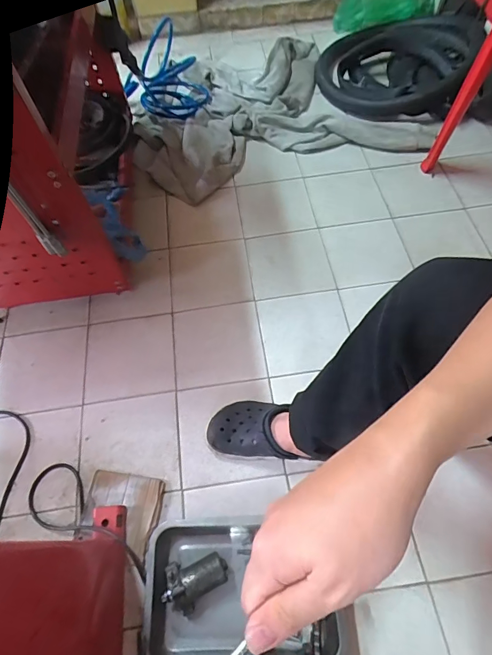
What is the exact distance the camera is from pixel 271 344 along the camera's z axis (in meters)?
0.887

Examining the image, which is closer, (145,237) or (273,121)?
(145,237)

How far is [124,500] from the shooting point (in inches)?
29.41

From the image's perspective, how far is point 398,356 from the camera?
0.384 m

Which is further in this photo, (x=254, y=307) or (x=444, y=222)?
(x=444, y=222)

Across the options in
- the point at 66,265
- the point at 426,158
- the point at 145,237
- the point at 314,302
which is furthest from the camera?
the point at 426,158

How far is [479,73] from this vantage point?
89.9 cm

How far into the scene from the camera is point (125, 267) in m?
0.874

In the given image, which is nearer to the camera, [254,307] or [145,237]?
[254,307]

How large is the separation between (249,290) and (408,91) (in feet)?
2.956

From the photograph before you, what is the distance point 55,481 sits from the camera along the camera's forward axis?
30.51 inches

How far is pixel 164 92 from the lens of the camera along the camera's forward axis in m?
1.379

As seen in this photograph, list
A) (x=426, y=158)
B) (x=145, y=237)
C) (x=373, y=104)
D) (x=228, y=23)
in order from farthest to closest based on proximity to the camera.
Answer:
(x=228, y=23), (x=373, y=104), (x=426, y=158), (x=145, y=237)

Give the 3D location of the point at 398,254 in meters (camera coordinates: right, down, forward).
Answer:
(0.395, -0.189, 1.012)

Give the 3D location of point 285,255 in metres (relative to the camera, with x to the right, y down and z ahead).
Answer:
(0.103, -0.186, 1.011)

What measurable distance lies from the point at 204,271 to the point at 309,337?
0.319m

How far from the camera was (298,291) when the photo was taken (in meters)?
0.951

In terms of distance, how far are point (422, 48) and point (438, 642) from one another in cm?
166.0

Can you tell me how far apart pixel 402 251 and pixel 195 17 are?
142.5 cm

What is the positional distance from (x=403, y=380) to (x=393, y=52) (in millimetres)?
1492

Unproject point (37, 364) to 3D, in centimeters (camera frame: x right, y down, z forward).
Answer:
(-48.3, 8.6, 90.6)

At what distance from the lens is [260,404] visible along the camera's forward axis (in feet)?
2.577

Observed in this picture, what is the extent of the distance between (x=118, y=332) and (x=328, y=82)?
118.3 cm
